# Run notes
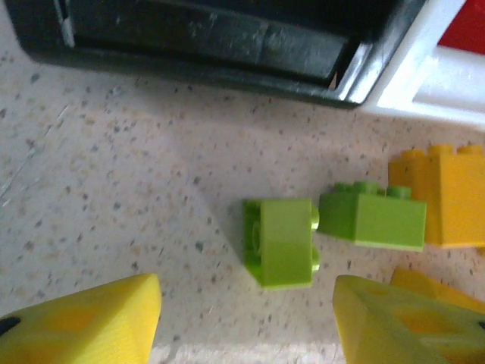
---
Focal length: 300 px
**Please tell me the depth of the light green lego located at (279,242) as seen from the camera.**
Roughly 10.4 centimetres.

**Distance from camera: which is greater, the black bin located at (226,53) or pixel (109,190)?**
Pixel (109,190).

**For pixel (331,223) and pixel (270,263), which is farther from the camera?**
Pixel (331,223).

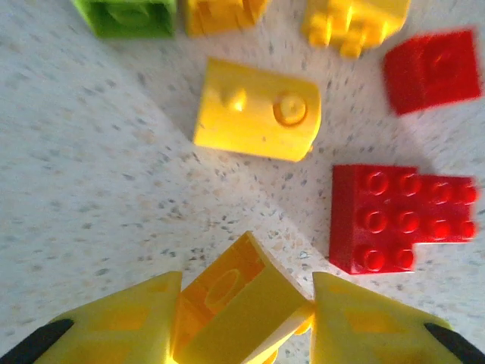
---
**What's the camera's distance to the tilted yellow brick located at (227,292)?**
Roughly 8.4 centimetres.

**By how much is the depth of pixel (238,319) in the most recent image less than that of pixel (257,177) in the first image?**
6.4 centimetres.

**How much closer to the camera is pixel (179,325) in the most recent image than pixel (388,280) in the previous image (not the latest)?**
6.5 centimetres.

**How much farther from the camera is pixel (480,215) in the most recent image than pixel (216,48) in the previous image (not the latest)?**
6.4 centimetres.

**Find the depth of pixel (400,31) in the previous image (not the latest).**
Roughly 9.3 centimetres.

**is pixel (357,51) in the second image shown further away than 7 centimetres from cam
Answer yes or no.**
Yes.

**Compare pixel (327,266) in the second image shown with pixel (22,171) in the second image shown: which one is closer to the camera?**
Pixel (22,171) in the second image shown.

